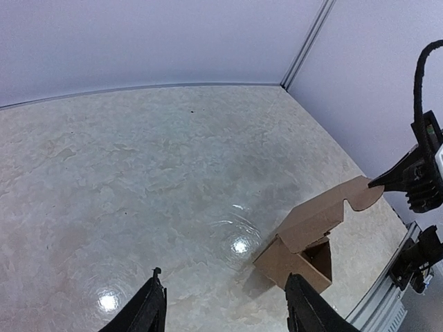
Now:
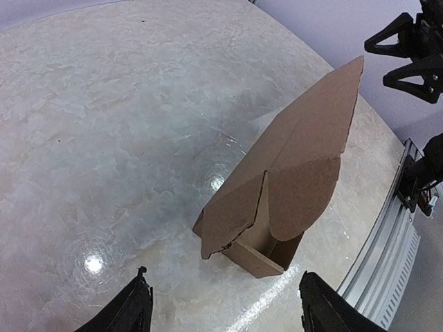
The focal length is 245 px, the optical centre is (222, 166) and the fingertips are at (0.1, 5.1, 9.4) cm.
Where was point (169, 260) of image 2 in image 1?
[197, 309]
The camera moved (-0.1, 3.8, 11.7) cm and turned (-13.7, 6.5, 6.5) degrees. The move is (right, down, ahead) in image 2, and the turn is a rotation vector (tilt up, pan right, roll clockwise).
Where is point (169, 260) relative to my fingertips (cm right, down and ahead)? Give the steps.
In image 1: (197, 309)
Lens distortion: too large to triangulate
Estimated depth ≈ 22.6 cm
Right of the camera ≈ -5.2 cm
Down from the camera ≈ 9.3 cm
Offset = (right, down, depth) - fingertips = (-5.2, 9.3, 22.6) - (0.1, 5.1, 9.4) = (-5.3, 4.2, 13.2) cm
Between the fingers? no
